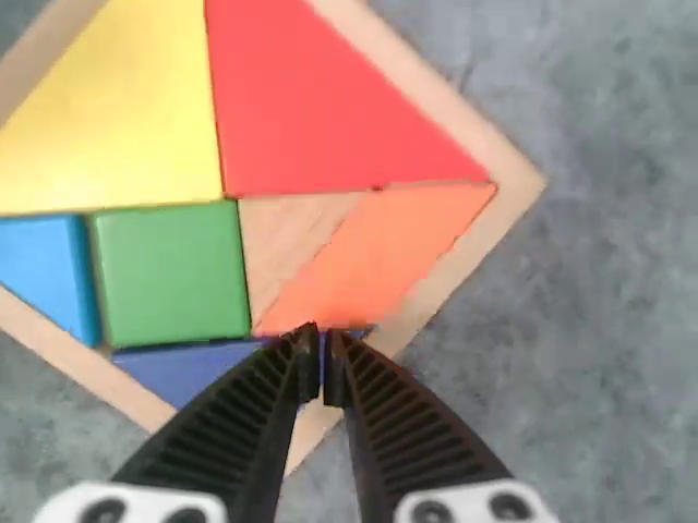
Relative to the red triangle at pixel (313, 120), the blue triangle at pixel (45, 250) is on the left in the image.
From the camera's view, relative to the red triangle at pixel (313, 120), the green square at pixel (170, 266) is on the left.
In the frame, the yellow triangle at pixel (115, 130) relative to the red triangle at pixel (313, 120) is on the left.
